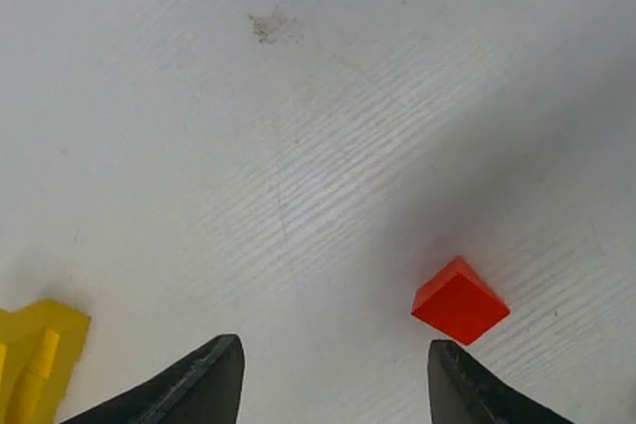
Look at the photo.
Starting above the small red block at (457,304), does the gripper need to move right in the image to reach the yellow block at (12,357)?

No.

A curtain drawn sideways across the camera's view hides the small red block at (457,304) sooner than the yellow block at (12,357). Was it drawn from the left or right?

Right.

